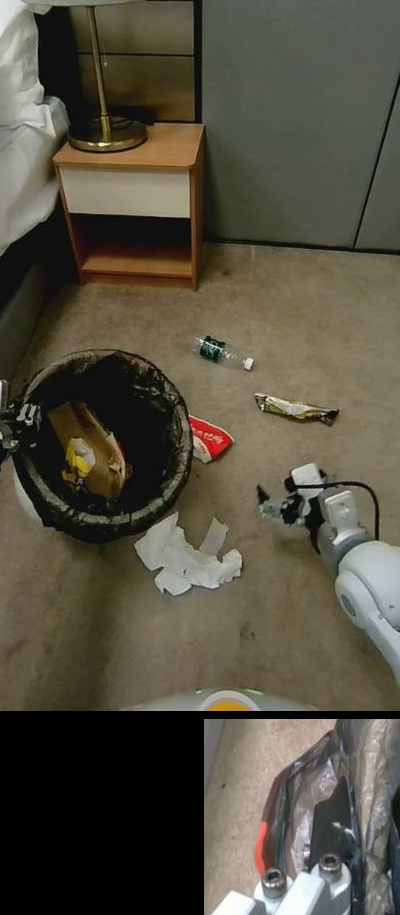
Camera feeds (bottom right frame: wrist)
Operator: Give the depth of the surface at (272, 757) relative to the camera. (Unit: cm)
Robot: 69.5 cm
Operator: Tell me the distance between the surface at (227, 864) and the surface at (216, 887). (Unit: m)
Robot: 0.038 m
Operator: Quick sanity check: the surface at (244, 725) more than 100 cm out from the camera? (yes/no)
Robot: no
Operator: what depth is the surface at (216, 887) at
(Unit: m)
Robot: 0.544 m
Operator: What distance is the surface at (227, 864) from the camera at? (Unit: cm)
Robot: 56.4 cm
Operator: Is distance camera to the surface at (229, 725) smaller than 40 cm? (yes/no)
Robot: no
